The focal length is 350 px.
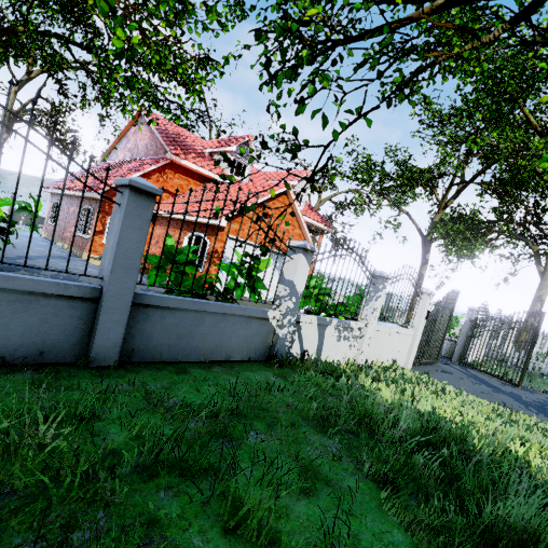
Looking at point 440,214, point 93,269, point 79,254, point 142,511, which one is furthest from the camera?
point 440,214

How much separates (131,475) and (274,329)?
13.8 ft

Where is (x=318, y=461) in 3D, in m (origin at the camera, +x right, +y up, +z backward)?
(0.42, -1.82, -3.31)

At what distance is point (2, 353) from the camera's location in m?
3.36

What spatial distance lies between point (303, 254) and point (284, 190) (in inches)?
411

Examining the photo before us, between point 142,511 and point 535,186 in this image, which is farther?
point 535,186

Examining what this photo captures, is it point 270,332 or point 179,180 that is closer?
point 270,332

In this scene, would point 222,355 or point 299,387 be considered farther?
point 222,355

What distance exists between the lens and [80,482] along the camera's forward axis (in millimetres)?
2121

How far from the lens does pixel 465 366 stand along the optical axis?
1587cm

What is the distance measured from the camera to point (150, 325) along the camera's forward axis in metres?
4.54

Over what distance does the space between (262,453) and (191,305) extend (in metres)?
2.43

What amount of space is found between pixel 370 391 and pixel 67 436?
15.3 feet

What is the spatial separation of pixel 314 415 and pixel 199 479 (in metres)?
2.23

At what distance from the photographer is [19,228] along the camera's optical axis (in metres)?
25.4

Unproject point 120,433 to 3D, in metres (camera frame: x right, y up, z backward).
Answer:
(-1.32, -1.36, -2.79)

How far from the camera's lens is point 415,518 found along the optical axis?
263 centimetres

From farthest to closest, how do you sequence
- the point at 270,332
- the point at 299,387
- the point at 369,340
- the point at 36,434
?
the point at 369,340 > the point at 270,332 > the point at 299,387 > the point at 36,434

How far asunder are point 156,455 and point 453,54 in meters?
3.67

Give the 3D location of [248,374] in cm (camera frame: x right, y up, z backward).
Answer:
(-41, -157, -528)

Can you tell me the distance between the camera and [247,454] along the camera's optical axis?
3.05 metres

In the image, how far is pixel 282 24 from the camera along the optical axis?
294cm

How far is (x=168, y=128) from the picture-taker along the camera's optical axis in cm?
2112
